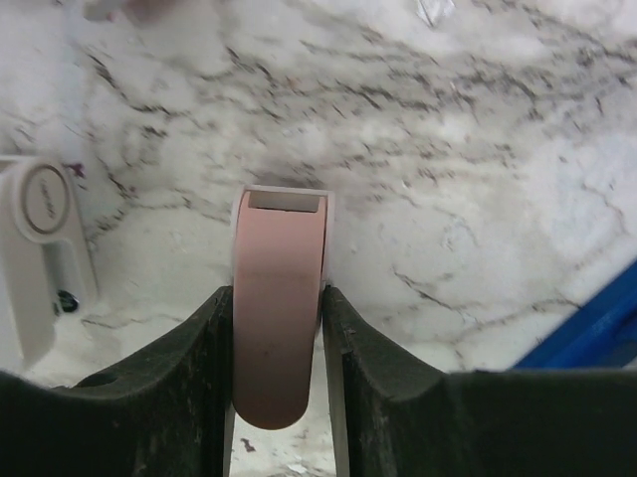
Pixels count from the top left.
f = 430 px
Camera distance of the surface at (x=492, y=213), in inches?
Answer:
5.3
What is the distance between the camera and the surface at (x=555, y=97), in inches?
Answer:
4.6
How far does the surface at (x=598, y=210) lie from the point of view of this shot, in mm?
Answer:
131
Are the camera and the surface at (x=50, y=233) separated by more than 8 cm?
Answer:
Yes.
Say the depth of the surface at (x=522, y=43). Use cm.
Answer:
11.2
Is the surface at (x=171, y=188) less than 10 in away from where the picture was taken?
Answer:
Yes.
